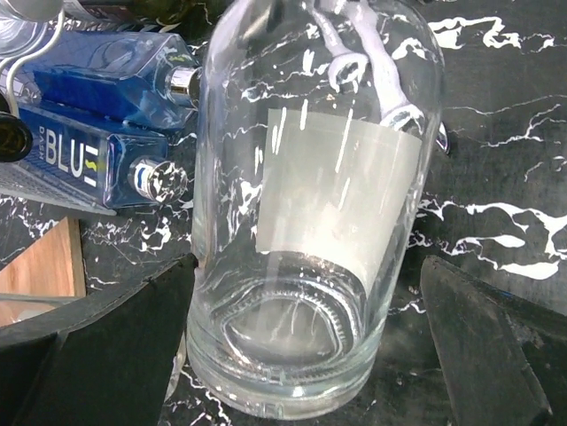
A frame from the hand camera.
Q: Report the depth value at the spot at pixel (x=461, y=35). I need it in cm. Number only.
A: 24.2
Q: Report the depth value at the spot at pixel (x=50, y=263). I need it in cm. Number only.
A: 43.1
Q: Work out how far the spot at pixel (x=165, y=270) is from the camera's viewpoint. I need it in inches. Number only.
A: 4.9
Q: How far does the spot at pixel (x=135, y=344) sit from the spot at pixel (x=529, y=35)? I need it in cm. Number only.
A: 26.2
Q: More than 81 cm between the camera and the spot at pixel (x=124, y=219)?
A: no
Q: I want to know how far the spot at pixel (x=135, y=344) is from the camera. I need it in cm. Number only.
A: 10.4
